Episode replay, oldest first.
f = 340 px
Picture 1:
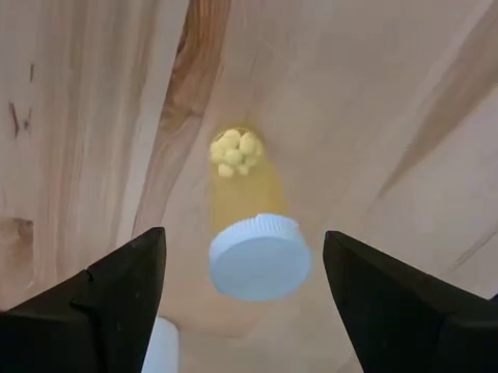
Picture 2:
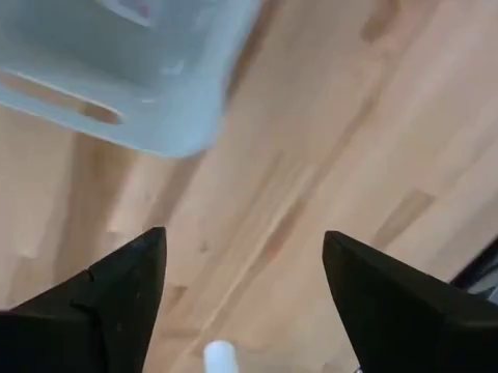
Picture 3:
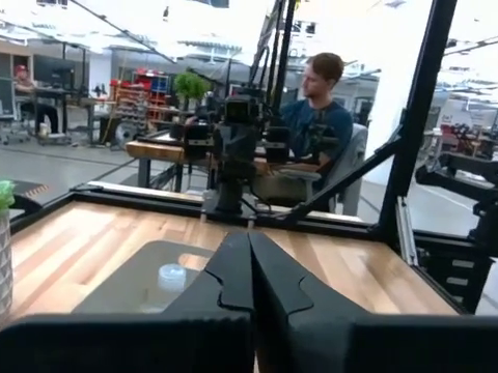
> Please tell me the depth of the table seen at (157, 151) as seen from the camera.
Approx. 160.8 cm
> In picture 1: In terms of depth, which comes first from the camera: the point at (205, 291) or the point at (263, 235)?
The point at (263, 235)
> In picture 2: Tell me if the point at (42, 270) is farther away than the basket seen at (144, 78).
Yes
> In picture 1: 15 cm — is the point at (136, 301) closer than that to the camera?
Yes
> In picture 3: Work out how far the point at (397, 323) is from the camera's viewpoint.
Approx. 3.8 cm
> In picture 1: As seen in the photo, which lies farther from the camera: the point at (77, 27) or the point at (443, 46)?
The point at (443, 46)
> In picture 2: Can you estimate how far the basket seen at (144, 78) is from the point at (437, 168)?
Approx. 24.7 cm
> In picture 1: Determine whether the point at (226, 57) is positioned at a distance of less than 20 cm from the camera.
Yes
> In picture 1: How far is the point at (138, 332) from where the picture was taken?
Approx. 7.9 cm
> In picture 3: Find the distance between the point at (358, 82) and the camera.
Approx. 470.7 cm
